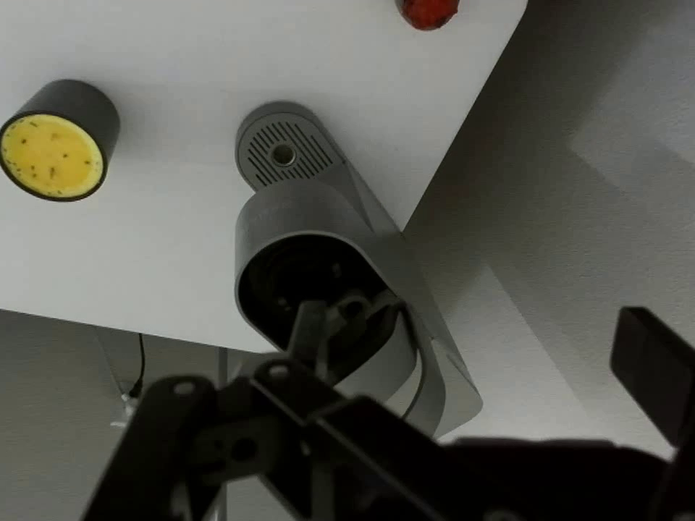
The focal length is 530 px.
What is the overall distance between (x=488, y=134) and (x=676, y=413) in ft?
2.89

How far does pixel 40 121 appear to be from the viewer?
0.49 meters

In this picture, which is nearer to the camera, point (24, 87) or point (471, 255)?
point (24, 87)

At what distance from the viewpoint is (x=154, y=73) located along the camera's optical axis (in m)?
0.57

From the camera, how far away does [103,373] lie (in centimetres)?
118.6

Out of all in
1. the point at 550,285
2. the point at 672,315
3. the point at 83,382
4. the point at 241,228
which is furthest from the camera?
the point at 83,382

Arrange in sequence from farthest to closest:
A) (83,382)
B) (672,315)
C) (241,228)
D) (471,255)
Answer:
(83,382) → (471,255) → (672,315) → (241,228)

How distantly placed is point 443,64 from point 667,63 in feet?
0.92

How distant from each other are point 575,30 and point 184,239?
2.135 ft

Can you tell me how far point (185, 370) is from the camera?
4.130ft

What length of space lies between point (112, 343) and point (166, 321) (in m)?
0.55

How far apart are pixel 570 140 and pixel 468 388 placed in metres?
0.44

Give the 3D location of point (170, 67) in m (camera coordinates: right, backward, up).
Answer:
(-0.186, -0.572, 0.203)

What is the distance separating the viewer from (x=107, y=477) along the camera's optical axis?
86 millimetres

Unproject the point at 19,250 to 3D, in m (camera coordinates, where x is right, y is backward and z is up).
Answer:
(-0.395, -0.667, 0.012)

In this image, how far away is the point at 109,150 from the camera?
540 mm

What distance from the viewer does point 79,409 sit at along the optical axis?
1.11 metres

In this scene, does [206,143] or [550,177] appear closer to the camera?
[206,143]

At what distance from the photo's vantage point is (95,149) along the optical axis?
51.2 cm

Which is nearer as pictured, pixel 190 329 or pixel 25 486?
pixel 190 329

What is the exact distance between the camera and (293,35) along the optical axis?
0.57m

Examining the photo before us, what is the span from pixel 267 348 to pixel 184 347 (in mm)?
538

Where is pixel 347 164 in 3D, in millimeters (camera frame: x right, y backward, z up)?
(0, -637, 115)
